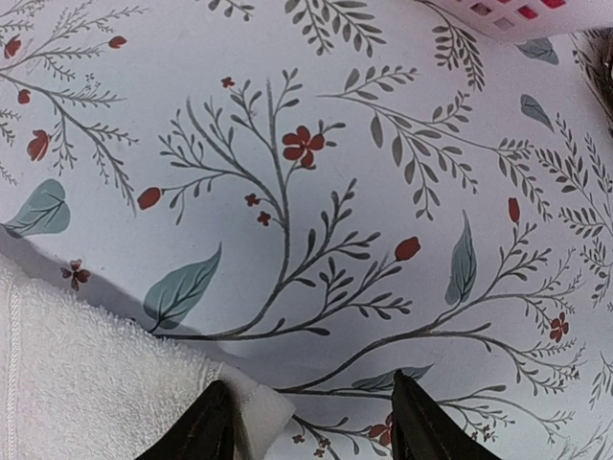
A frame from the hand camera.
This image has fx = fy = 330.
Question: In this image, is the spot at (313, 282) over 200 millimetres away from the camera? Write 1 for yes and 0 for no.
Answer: 0

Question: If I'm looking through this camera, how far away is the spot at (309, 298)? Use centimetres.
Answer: Roughly 10.0 centimetres from the viewpoint.

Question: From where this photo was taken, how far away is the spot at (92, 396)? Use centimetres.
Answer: Somewhere near 8.3 centimetres.

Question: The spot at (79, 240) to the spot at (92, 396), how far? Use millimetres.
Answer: Somewhere around 53 millimetres.

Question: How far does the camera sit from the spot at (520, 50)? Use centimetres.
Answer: Roughly 11.4 centimetres from the viewpoint.

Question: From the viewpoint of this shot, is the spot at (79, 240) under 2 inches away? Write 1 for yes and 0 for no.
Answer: 0

